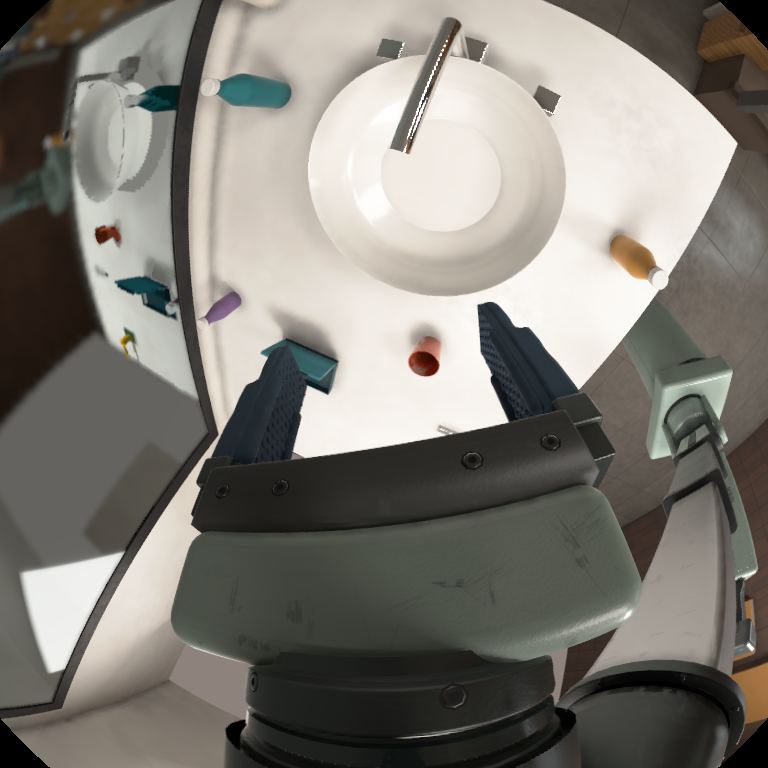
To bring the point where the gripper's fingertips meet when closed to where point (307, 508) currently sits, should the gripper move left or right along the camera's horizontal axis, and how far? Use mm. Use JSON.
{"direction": "left", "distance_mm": 17}

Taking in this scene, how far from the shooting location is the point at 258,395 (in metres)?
0.12

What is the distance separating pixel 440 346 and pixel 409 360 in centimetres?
8.6

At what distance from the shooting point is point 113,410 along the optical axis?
567 millimetres

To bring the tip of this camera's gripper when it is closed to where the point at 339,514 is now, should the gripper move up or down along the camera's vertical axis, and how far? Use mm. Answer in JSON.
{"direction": "down", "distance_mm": 45}

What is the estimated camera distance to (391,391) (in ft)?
2.98

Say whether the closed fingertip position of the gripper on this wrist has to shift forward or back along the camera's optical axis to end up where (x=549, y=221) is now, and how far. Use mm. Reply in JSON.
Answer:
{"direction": "forward", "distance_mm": 254}

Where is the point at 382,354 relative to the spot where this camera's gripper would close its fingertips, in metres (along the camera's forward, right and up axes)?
(0.676, -0.005, 0.061)

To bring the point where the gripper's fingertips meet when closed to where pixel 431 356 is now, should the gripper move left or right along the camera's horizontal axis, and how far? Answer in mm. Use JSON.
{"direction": "right", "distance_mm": 120}

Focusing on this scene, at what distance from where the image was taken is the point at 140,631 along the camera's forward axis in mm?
832

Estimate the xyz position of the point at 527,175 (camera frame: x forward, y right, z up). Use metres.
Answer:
(0.418, 0.256, 0.373)

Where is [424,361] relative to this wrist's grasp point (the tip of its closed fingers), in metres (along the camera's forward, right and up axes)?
(0.621, 0.102, 0.039)

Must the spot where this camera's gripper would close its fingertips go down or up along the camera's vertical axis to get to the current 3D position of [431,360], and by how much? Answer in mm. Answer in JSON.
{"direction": "up", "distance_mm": 41}

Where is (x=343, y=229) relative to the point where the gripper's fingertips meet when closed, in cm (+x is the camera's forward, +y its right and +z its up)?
(39.0, -8.0, 28.2)

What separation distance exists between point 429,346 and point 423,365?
7.1 cm

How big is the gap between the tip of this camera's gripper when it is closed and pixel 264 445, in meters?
0.08

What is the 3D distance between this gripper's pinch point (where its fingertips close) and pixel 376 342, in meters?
0.66

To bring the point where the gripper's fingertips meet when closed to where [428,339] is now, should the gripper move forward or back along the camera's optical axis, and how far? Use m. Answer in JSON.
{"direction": "forward", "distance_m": 0.579}

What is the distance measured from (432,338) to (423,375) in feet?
0.31

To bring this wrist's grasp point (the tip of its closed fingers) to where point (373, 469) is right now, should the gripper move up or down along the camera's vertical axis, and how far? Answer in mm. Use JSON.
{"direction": "down", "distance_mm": 37}
